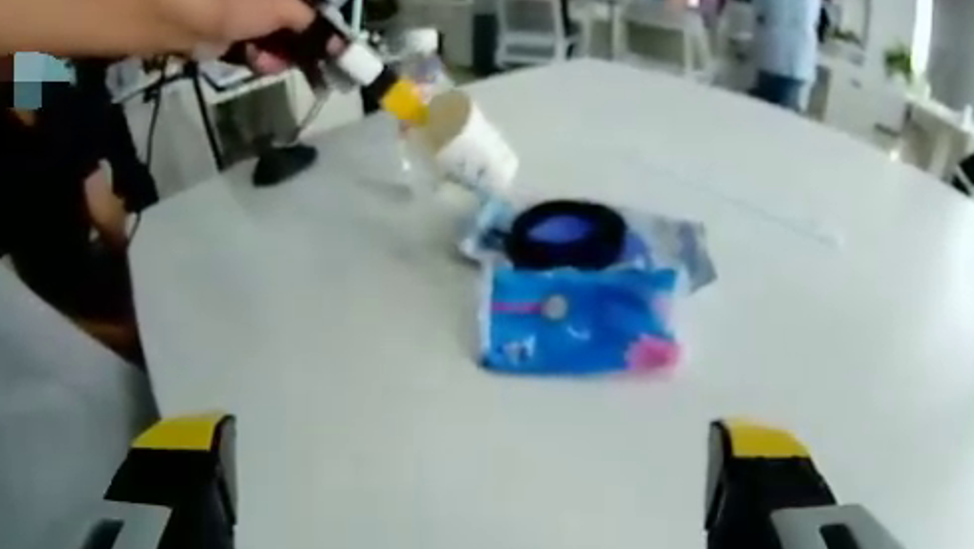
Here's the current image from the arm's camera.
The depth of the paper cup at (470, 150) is 0.321 metres.
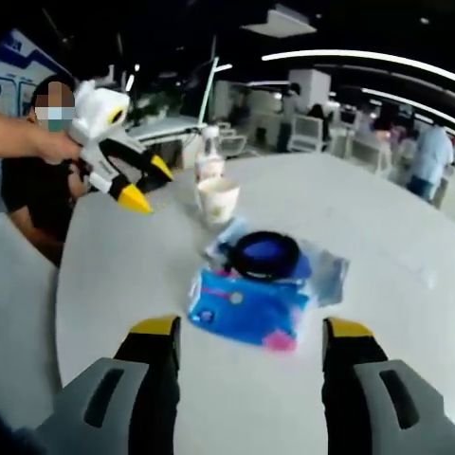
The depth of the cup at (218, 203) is 0.329 metres.
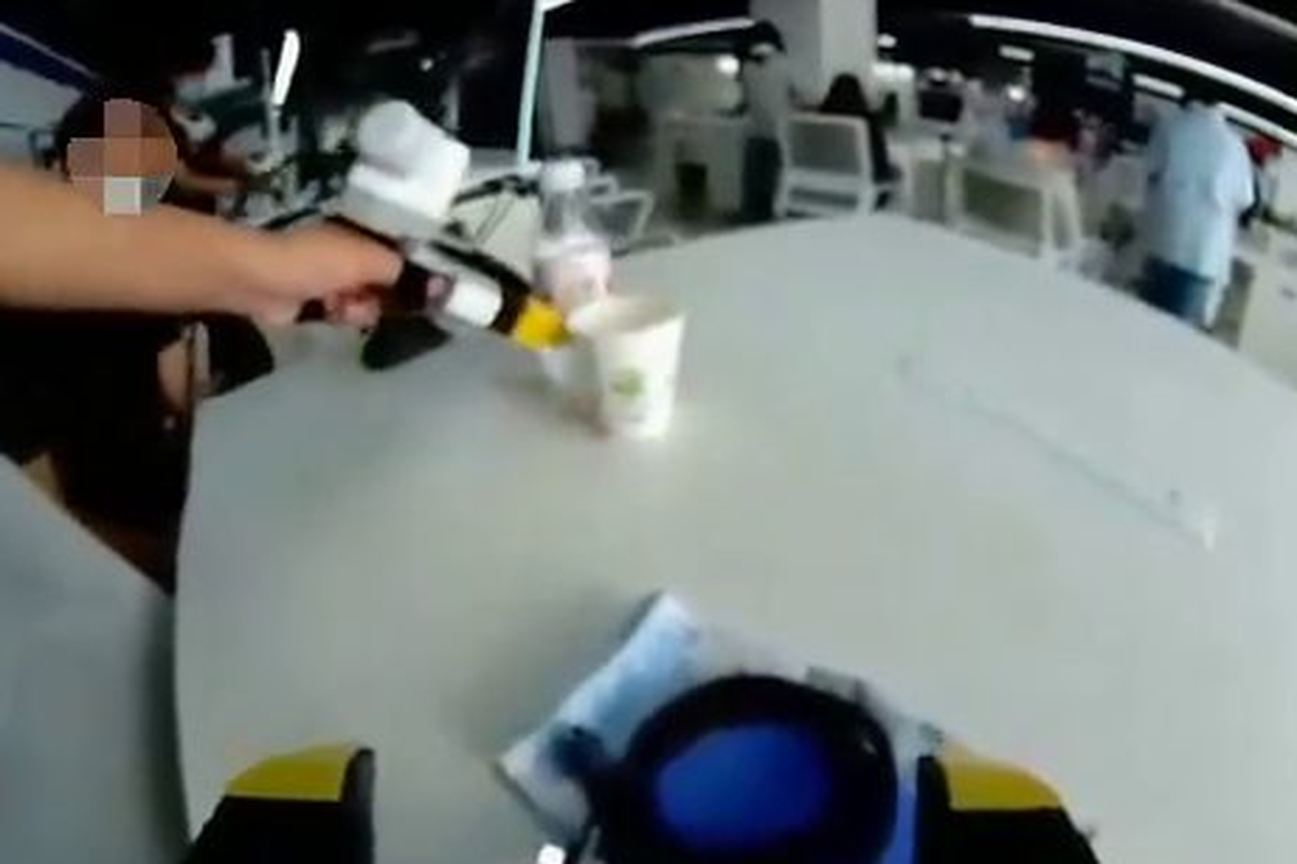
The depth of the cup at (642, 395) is 0.380 metres.
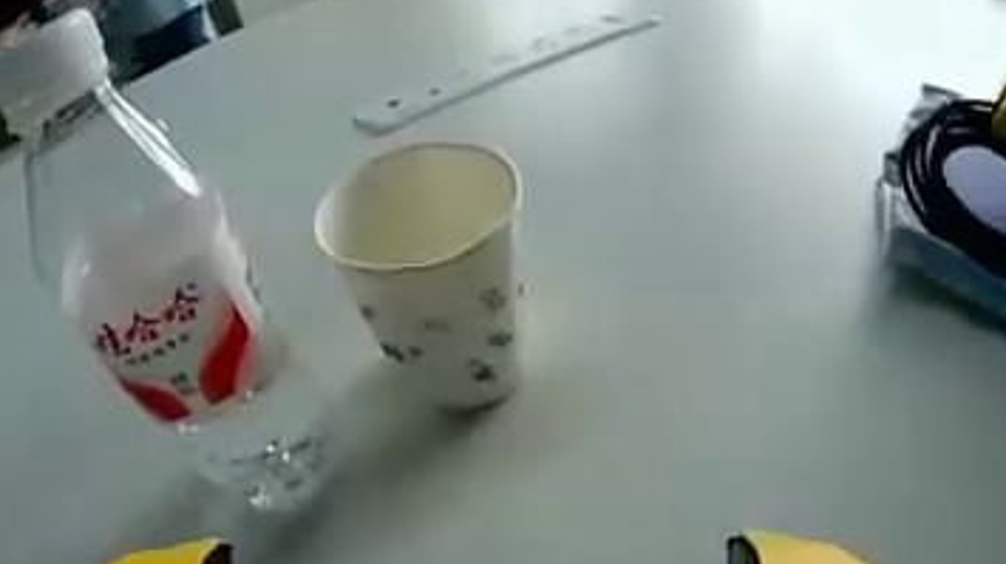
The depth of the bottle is 0.131 metres.
